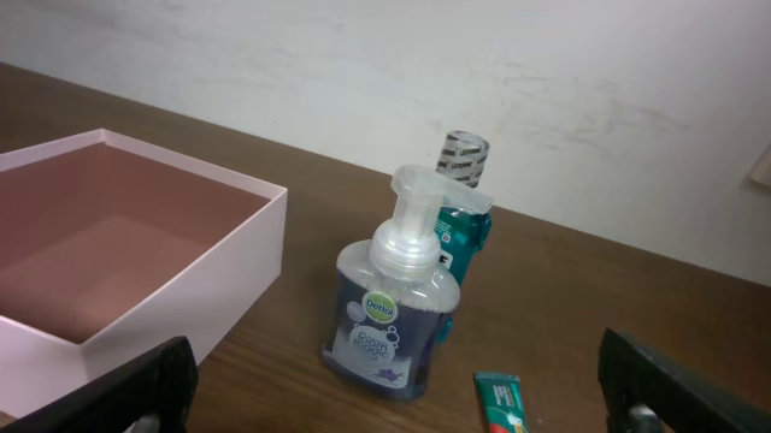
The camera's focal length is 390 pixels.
side offset from the gripper to the pump soap bottle near (400, 292) = Right: 10 millimeters.
axial distance tip to the toothpaste tube near (496, 385) = 146 millimeters.
remaining gripper advance to the pump soap bottle near (400, 292) = 124 millimeters.
the toothpaste tube near (496, 385) offset left or right of the jaws = Right: 87 millimeters.
